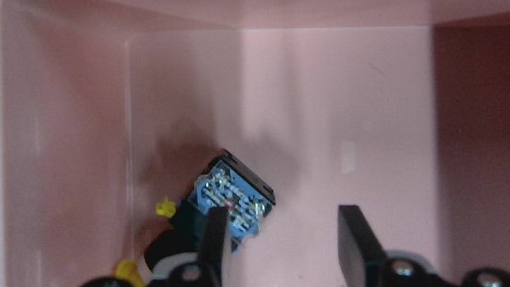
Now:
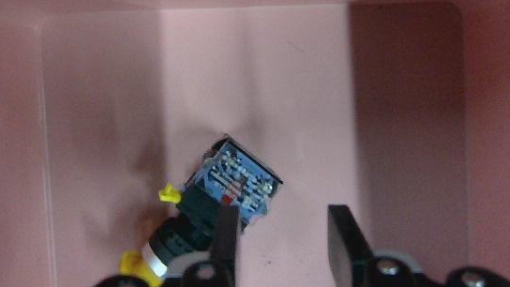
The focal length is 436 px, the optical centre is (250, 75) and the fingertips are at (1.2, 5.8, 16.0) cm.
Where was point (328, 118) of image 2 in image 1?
[407, 141]
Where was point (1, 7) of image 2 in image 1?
[95, 24]
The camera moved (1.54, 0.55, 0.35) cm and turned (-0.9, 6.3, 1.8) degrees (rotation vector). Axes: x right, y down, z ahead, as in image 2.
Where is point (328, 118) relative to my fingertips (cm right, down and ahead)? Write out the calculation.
In image 1: (407, 141)
Lens distortion: small
With the camera's turn undone = (407, 141) rotated by (0.9, -6.3, -1.8) degrees = (356, 128)
Shift in x = 356 - 328 = 28 px
Pixels from centre = 356 - 250 = 106 px
Depth = (focal length · move right - pixels from centre · move ahead) / shift = (436 · 1.54 - 106 · 0.35) / 28 = (671.44 - 37.1) / 28 = 634.34 / 28 = 22.7 cm
Right of the camera = (x - centre x) · depth / focal length = (328 - 250) · 22.7 / 436 = 4.1 cm
Down from the camera = (y - centre y) · depth / focal length = (118 - 75) · 22.7 / 436 = 2.2 cm
Offset = (right, down, depth) - fingertips = (4.1, 2.2, 22.7) - (1.2, 5.8, 16.0) = (2.9, -3.6, 6.7) cm
Would the fingertips close on that exact spot? no
